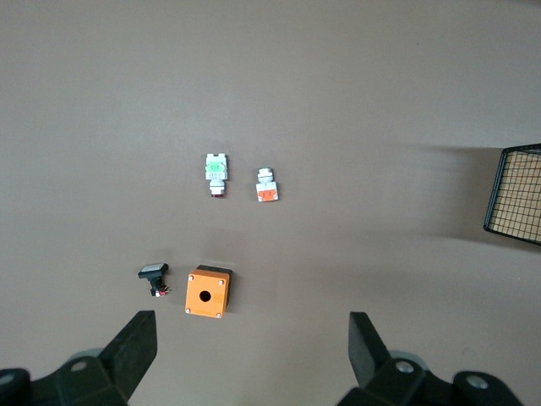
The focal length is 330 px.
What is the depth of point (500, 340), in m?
0.642
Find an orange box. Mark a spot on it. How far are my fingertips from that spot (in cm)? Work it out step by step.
Where the fingertips would meet: pixel (252, 330), depth ≈ 16.4 cm
Orange box: pixel (207, 292), depth ≈ 62.1 cm
Forward = object depth − fingertip depth = 62.1 − 16.4 = 45.7 cm
Right of the fingertips ≈ -11.4 cm
Down from the fingertips ≈ 10.0 cm
Straight-line distance = √(forward² + right² + down²) = √(45.7² + (-11.4)² + 10.0²) = 48.2 cm
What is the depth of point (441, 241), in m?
0.630
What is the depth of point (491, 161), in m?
0.610
